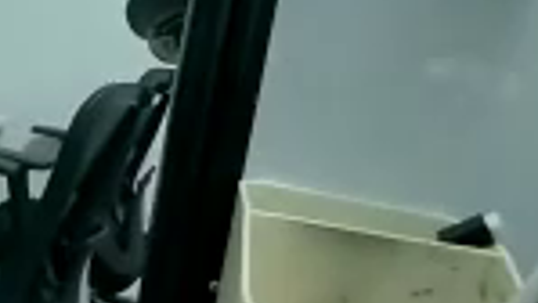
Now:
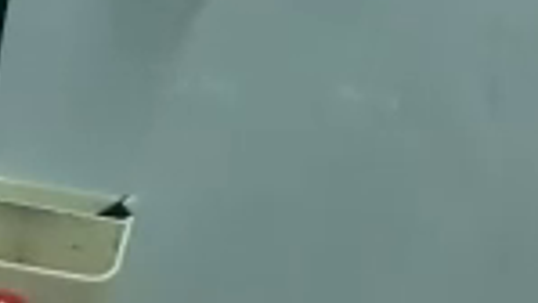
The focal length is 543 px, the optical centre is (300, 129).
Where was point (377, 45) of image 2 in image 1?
out of view
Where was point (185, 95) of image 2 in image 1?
[519, 72]
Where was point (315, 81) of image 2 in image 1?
out of view
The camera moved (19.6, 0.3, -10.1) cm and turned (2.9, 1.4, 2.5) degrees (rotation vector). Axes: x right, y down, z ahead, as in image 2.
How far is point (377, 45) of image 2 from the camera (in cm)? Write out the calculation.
In image 1: out of view, so can't triangulate
Depth ≈ 41.7 cm
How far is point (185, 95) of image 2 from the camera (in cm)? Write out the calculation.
In image 1: (519, 72)
Lens distortion: too large to triangulate
Depth ≈ 39.2 cm
